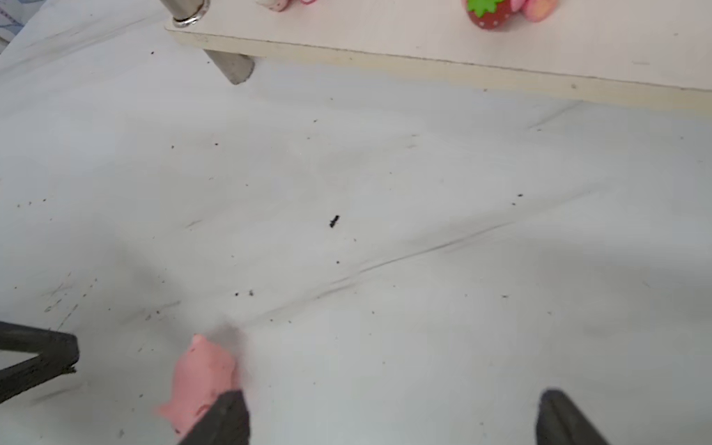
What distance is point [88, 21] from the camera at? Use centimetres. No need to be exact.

Around 54 centimetres.

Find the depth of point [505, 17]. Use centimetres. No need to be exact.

The camera is 20 centimetres from point [505, 17].

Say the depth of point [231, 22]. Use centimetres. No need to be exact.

Looks like 31 centimetres.

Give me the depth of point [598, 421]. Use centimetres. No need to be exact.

20 centimetres from the camera.

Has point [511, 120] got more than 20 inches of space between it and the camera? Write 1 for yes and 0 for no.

0

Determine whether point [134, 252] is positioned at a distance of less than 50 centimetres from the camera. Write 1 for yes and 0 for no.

1

